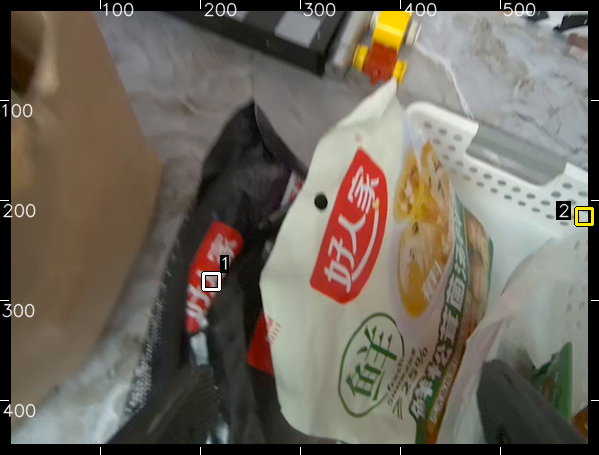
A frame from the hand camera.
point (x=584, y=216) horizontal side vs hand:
right
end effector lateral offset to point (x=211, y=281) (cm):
6.3 to the left
